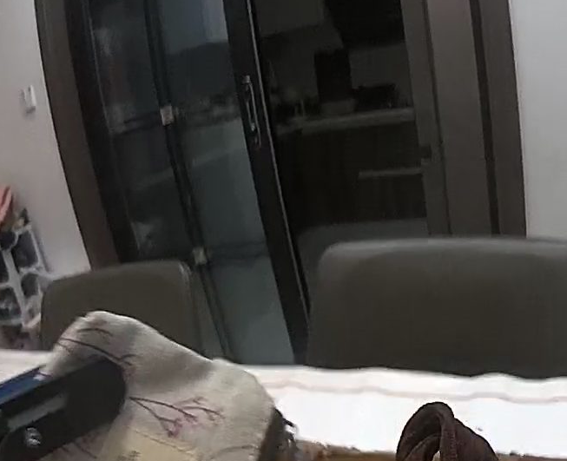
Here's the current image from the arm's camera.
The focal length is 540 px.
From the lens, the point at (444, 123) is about 1472 millimeters away.
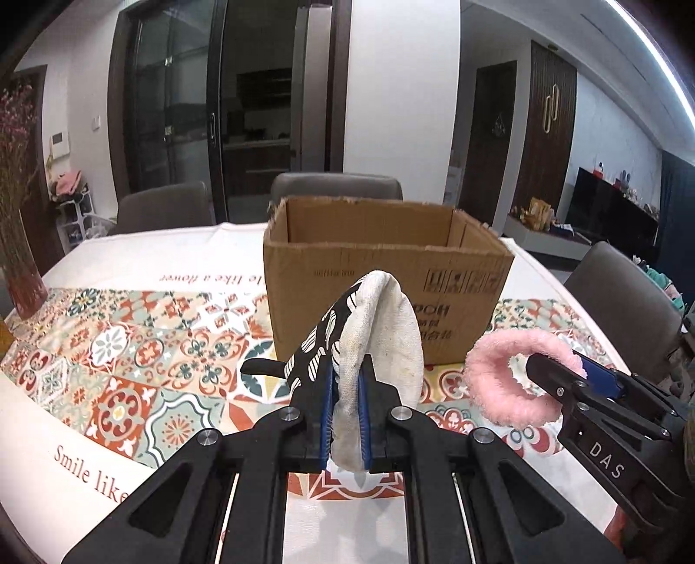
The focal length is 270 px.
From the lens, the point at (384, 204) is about 327 millimeters away.
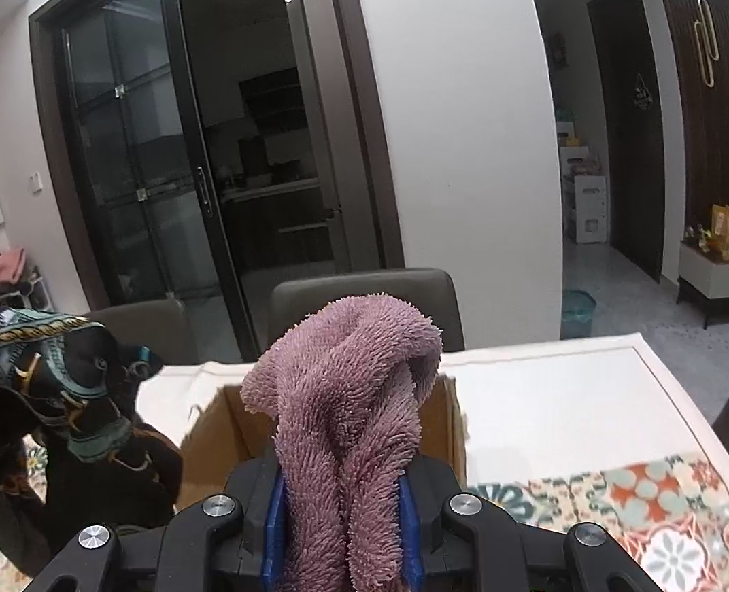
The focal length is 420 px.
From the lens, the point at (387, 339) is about 102 millimeters away.
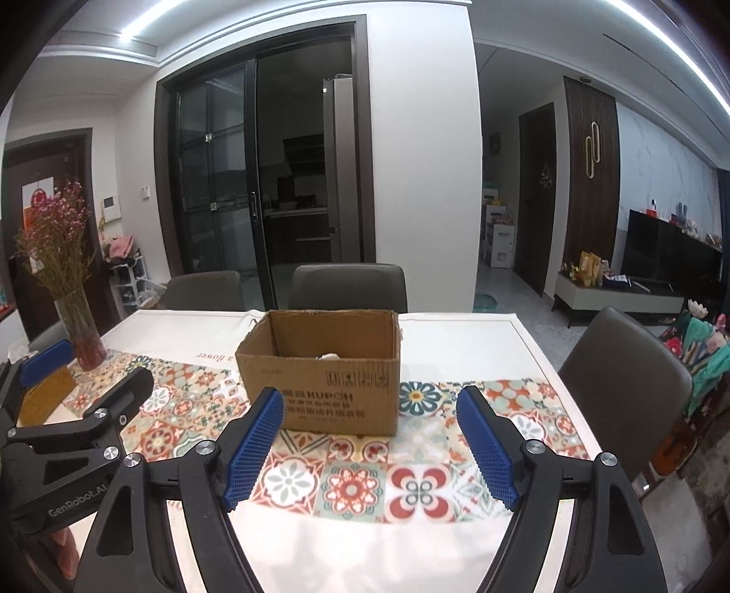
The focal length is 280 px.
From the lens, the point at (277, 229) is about 3472 millimeters away.
